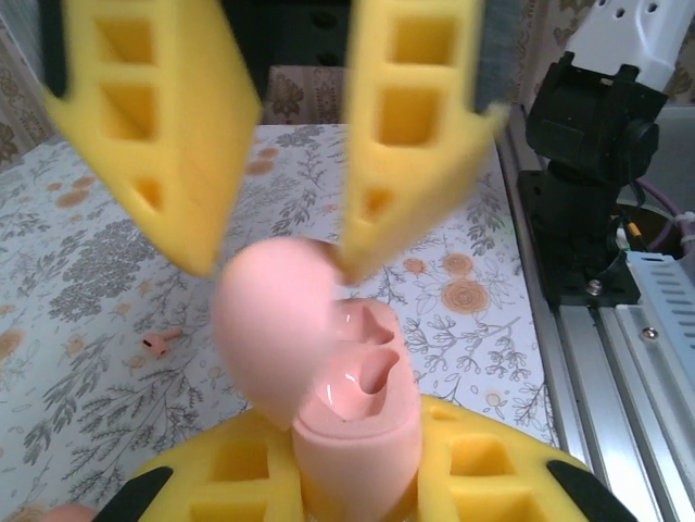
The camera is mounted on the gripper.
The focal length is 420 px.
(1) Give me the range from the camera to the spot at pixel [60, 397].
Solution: Approx. 31.3 centimetres.
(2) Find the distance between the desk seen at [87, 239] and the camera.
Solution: Approx. 46.5 centimetres.
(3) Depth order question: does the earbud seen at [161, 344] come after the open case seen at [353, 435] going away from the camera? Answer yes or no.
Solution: Yes.
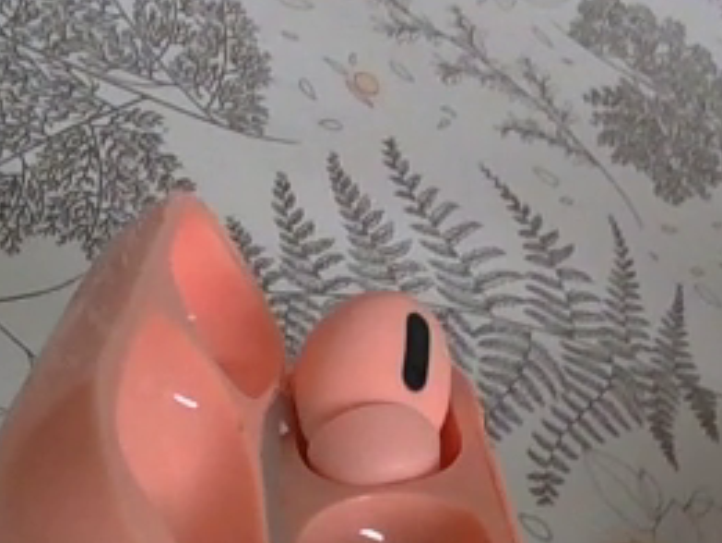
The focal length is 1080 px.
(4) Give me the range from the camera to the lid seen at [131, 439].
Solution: Approx. 6.7 centimetres.
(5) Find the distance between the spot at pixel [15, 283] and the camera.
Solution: Approx. 22.6 centimetres.
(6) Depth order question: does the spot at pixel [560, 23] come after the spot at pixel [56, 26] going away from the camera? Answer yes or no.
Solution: Yes.
